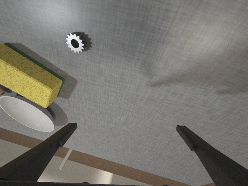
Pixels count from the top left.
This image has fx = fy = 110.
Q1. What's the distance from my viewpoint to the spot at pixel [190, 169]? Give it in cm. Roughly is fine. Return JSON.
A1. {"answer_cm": 36}

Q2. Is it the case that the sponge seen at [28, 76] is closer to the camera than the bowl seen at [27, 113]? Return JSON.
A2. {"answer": true}

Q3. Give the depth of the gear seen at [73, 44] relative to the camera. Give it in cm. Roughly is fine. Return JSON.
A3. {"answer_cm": 16}

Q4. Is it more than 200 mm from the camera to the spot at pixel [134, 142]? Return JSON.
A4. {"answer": true}

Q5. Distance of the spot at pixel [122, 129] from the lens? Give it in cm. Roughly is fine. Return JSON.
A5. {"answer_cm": 28}

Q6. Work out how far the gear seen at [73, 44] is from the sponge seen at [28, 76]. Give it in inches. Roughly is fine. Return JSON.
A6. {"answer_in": 4}

